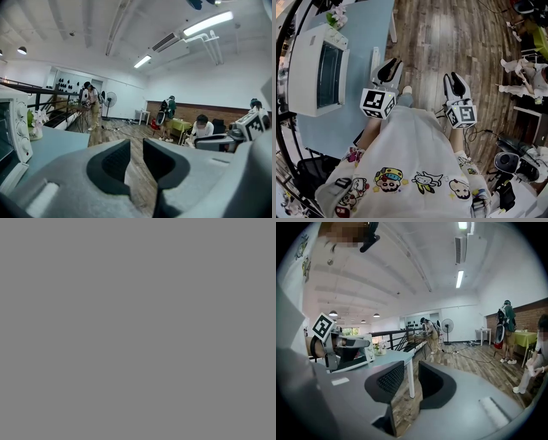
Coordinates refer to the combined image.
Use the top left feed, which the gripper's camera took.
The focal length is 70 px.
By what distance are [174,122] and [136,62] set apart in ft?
12.061

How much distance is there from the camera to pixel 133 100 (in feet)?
14.540

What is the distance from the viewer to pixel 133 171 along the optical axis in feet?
3.305

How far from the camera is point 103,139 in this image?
1.798 meters

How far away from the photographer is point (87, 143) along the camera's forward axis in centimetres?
42.5

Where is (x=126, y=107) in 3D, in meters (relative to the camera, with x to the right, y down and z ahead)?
(-0.546, -0.084, 4.294)

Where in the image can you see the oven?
(0, 131)

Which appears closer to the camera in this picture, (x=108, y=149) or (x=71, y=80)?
(x=108, y=149)

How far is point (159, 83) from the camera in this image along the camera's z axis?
382.0 centimetres

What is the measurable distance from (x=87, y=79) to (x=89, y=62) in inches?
61.37

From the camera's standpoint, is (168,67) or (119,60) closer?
(168,67)

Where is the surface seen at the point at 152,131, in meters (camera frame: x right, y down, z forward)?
(0.712, 0.988, 3.196)

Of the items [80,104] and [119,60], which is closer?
[80,104]

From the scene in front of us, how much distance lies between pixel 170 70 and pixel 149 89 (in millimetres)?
1653

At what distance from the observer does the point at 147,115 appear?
14.235 ft

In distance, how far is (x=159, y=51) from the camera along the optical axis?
6.219ft

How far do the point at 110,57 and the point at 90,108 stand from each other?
3326mm

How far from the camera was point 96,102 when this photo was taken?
2020 millimetres
